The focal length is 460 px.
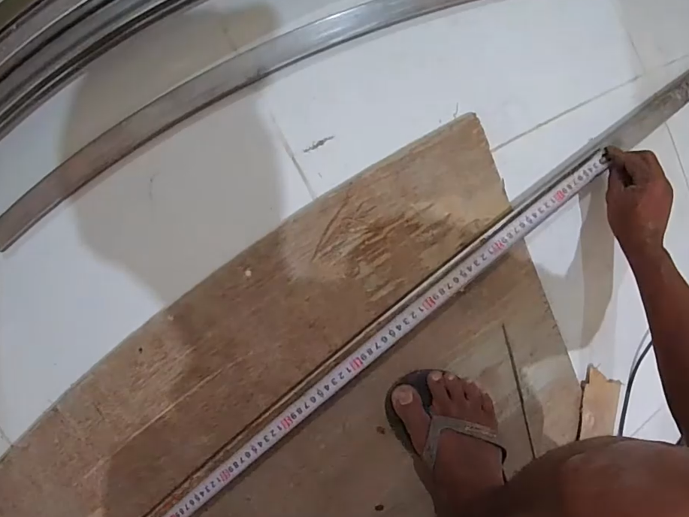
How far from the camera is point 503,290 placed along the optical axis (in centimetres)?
51.8

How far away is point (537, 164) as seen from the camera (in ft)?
1.71

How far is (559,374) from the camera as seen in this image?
54.5 centimetres

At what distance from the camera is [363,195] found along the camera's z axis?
481mm

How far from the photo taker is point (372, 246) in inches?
19.34

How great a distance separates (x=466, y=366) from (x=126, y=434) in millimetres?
411

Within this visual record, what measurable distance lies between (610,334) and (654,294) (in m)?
0.17

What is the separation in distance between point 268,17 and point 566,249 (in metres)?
0.45

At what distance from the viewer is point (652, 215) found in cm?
42.8

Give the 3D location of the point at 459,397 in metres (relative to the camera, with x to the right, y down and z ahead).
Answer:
(0.126, 0.156, 0.491)

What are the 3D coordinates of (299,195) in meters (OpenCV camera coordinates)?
(-0.049, -0.065, 0.484)

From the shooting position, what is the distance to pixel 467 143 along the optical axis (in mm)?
492

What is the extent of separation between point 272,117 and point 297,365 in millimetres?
261

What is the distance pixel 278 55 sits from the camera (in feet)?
1.51

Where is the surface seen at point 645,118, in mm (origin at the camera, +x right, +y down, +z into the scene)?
(408, -210, 528)

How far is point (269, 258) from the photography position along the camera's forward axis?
47.2 cm

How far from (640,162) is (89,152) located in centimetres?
61.6

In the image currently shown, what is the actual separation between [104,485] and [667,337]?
659mm
